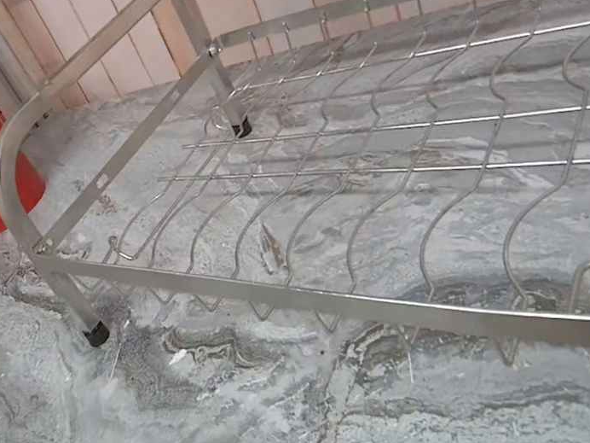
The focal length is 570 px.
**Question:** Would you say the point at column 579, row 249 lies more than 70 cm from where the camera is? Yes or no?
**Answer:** No

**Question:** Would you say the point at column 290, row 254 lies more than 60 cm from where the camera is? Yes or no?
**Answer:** No

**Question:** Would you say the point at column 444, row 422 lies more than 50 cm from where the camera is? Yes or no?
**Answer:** No

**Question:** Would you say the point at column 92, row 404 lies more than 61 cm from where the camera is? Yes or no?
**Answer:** No

